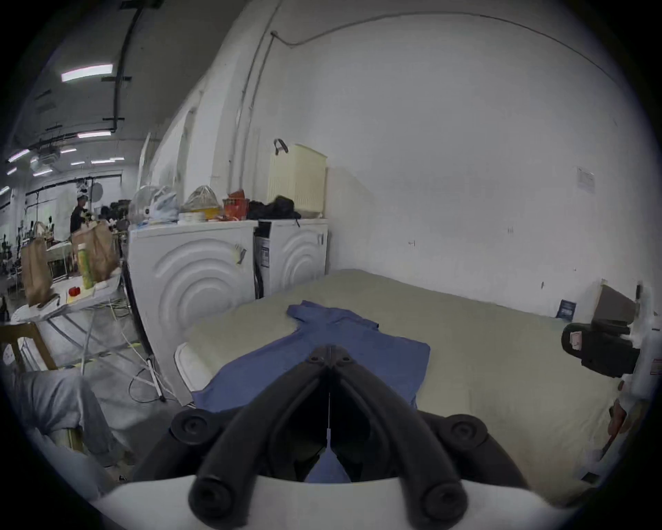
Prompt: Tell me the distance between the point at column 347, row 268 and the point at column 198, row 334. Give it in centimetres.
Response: 98.1

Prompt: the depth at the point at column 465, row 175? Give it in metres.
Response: 0.802

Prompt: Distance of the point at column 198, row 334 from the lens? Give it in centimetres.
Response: 49.5

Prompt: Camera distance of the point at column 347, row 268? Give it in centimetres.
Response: 129.9

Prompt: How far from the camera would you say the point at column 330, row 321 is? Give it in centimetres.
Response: 61.1

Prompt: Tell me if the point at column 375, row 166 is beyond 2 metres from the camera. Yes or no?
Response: No

